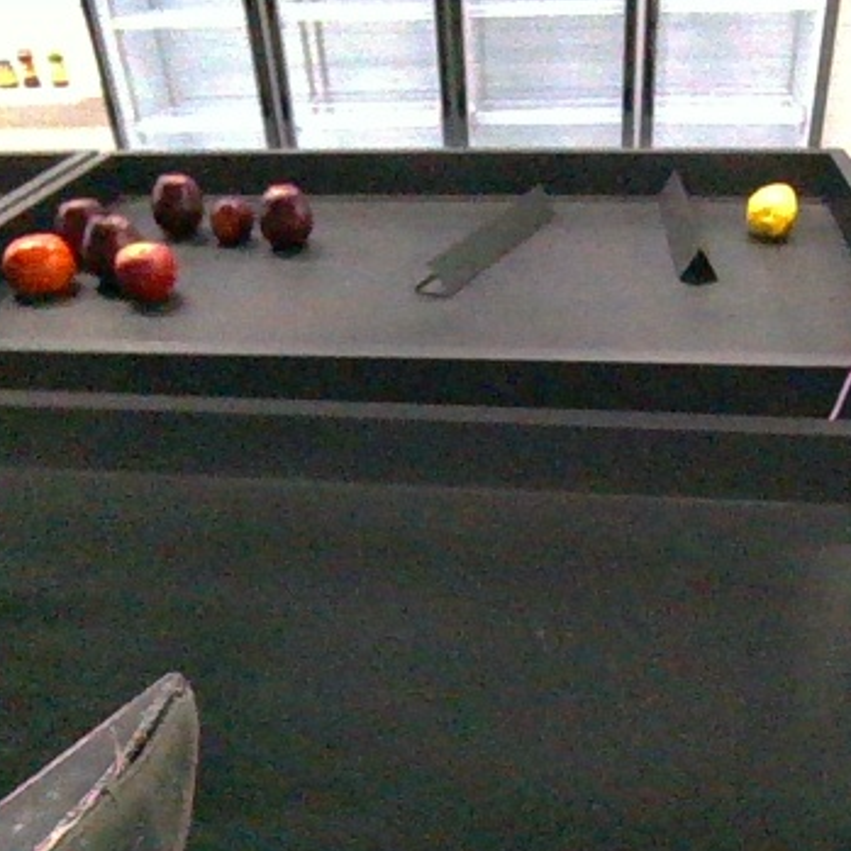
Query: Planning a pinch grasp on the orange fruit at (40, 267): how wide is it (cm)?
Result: 8.7
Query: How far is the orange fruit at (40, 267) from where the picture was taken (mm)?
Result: 1250
